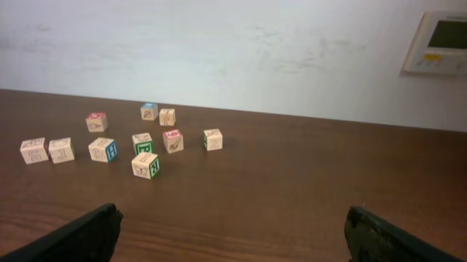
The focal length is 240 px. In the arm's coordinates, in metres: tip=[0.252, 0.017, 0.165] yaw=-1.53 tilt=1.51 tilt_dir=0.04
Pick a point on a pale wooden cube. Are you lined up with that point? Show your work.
Pale wooden cube: at (172, 137)
Where the gripper would land if lowered vertically: below the image
Gap right in the image ≈ -0.103 m
Gap up in the image ≈ 0.308 m
Image right, in the arm's axes = (cos(yaw), sin(yaw)) = (cos(-1.53), sin(-1.53)) = (0.041, -0.999)
Image up, in the arm's axes = (-sin(yaw), cos(yaw)) = (0.999, 0.041)
Move = gap right * image right + gap up * image up = -0.103 * (0.041, -0.999) + 0.308 * (0.999, 0.041) = (0.303, 0.116) m
New position = tip + move = (0.252, 0.017) + (0.303, 0.116) = (0.555, 0.133) m
Distance to move = sqrt(0.303^2 + 0.116^2) = 0.324 m
Lined up (within 0.02 m)? 0.324 >= 0.02, so no
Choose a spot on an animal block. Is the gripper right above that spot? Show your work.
Animal block: at (103, 148)
Where the gripper would land if lowered vertically: below the image
Gap right in the image ≈ -0.207 m
Gap up in the image ≈ 0.264 m
Image right, in the arm's axes = (cos(yaw), sin(yaw)) = (cos(-1.53), sin(-1.53)) = (0.041, -0.999)
Image up, in the arm's axes = (-sin(yaw), cos(yaw)) = (0.999, 0.041)
Move = gap right * image right + gap up * image up = -0.207 * (0.041, -0.999) + 0.264 * (0.999, 0.041) = (0.255, 0.218) m
New position = tip + move = (0.252, 0.017) + (0.255, 0.218) = (0.507, 0.235) m
Distance to move = sqrt(0.255^2 + 0.218^2) = 0.335 m
Lined up (within 0.02 m)? 0.335 >= 0.02, so no
